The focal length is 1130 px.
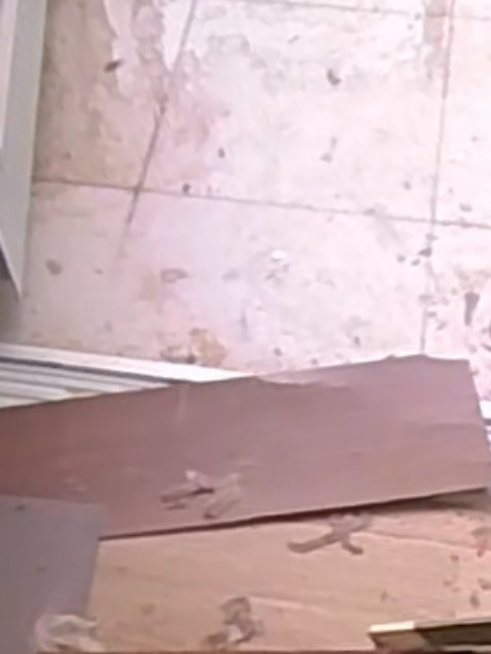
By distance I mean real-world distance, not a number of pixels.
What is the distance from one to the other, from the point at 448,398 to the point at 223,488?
19.6 centimetres

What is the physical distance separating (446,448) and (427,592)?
0.375 feet

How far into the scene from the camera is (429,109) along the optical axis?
3.896ft

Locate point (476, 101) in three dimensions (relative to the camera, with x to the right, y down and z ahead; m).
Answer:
(0.247, -0.241, 1.191)

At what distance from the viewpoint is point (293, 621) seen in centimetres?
85.5

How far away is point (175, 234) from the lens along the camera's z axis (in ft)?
3.635

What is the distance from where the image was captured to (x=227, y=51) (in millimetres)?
1230

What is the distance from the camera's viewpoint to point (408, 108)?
46.82 inches

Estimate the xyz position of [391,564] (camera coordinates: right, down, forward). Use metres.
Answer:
(0.110, 0.178, 0.872)

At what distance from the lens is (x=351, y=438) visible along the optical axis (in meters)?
0.921

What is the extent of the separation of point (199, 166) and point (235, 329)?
206 mm

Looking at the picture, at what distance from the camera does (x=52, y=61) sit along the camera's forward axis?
1242 mm

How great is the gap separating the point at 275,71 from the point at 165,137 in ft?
0.485

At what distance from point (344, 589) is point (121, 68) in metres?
0.632

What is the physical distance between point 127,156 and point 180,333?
23.3 centimetres

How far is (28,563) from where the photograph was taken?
2.872 feet

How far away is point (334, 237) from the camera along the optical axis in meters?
1.104

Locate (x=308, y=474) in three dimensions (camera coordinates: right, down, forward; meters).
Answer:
(0.050, 0.116, 0.908)
